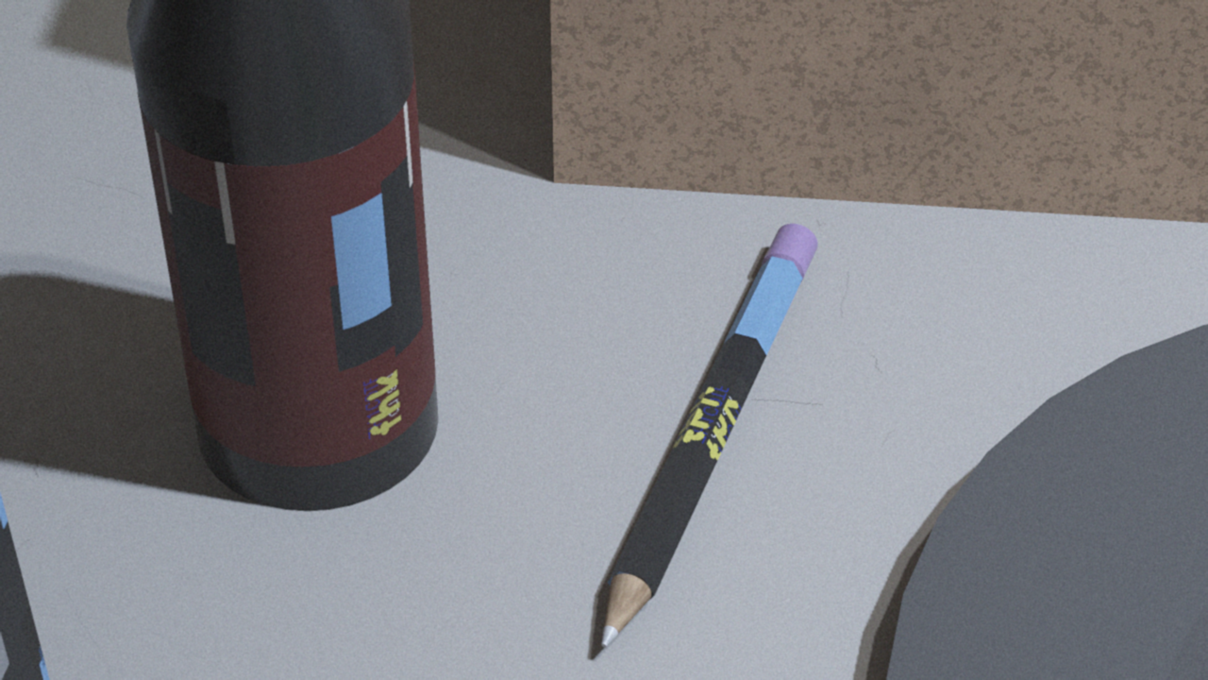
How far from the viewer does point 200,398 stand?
21.04 inches

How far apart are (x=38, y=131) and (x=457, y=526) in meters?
0.18

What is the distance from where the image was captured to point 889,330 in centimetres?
58.6

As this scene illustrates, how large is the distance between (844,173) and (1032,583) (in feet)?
0.47

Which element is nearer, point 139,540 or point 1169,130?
point 139,540

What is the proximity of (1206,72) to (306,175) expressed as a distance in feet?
0.77

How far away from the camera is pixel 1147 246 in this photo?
0.61 metres

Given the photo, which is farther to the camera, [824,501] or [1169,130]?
[1169,130]

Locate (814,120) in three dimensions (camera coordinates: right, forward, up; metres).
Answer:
(0.053, 0.603, 0.055)

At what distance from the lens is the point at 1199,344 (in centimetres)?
56.1

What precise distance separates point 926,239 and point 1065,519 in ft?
0.35

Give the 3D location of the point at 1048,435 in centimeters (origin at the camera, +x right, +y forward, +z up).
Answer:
(10.0, 54.1, -2.2)

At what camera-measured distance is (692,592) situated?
1.728 ft

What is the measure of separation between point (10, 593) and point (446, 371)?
0.506ft

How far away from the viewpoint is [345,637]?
0.52m

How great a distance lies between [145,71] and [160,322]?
12.9 centimetres

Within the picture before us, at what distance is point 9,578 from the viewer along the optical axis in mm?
444

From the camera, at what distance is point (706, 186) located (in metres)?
0.62

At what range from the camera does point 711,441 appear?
546 mm

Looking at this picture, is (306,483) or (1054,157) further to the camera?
(1054,157)

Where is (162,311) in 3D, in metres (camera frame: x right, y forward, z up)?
(-0.109, 0.591, 0.007)
